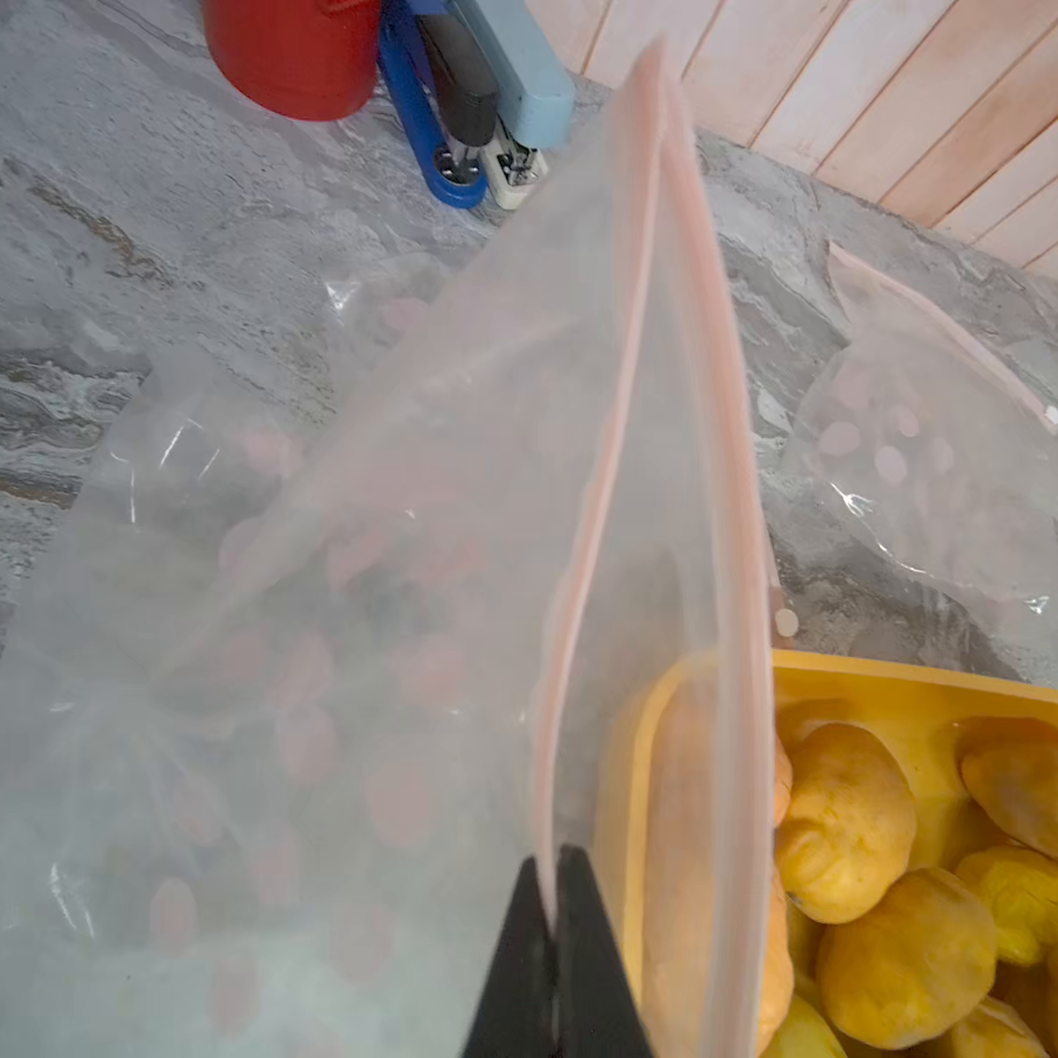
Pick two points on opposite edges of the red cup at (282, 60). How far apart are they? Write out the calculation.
Actual size ≈ 8.2 cm
Edge pixels: (214, 60), (376, 60)
Apparent size = 376 − 214 = 162 px
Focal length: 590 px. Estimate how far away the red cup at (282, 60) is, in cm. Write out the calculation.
Distance from the camera = focal length × actual size ÷ apparent size = 590 × 8.2 ÷ 162 = 29.9 cm
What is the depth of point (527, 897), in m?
0.082
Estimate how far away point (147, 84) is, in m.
0.304
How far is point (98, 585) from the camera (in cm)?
24.5
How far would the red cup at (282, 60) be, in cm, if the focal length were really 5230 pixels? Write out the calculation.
Distance from the camera = focal length × actual size ÷ apparent size = 5230 × 8.2 ÷ 162 = 264.7 cm
